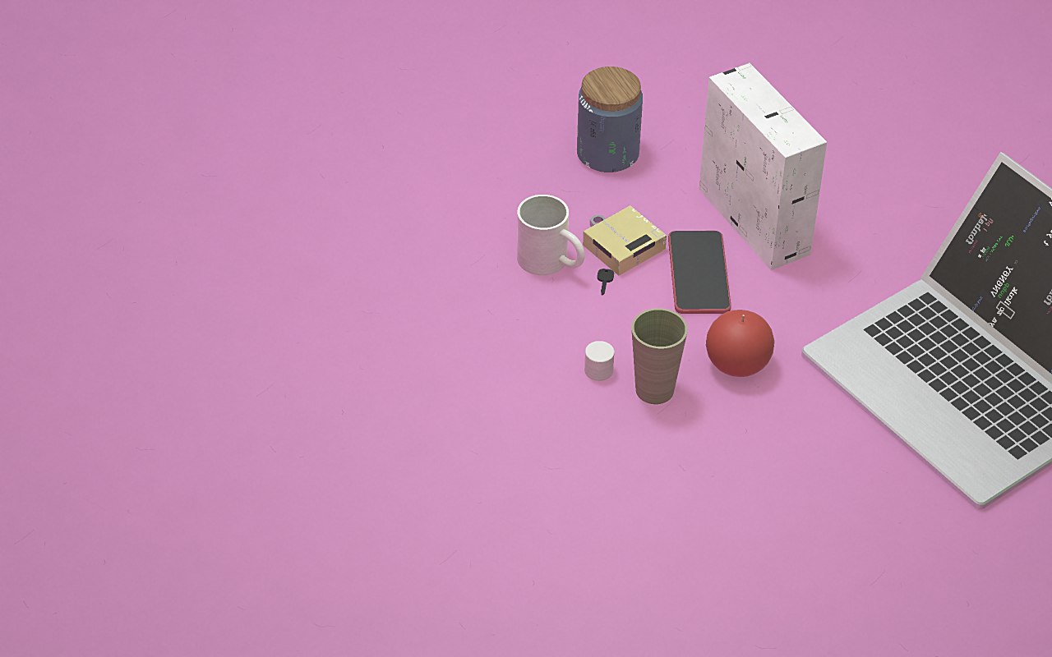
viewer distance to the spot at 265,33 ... 3.06 metres.
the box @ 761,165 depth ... 2.66 metres.
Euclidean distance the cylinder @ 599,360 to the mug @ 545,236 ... 0.20 metres.
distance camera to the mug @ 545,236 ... 2.67 metres.
